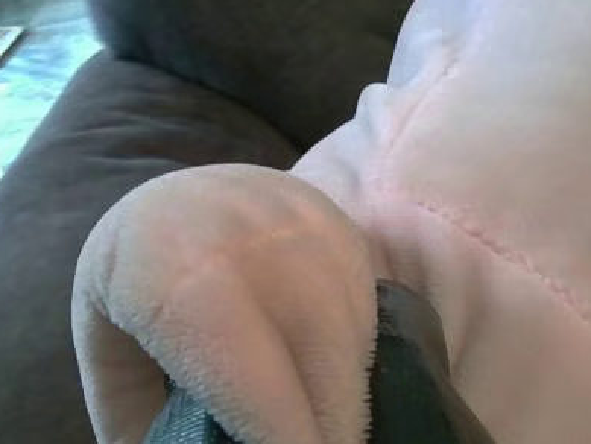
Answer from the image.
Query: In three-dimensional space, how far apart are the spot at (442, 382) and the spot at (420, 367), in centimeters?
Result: Somewhere around 0.3 cm.
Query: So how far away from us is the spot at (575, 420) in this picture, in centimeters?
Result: About 8.3 cm.
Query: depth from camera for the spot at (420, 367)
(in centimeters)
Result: 6.5 cm or so.
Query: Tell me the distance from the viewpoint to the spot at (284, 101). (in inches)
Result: The depth is 21.9 in.
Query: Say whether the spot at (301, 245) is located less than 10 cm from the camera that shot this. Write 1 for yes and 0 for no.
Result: 1
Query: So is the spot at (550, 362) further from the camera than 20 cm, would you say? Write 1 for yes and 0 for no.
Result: 0
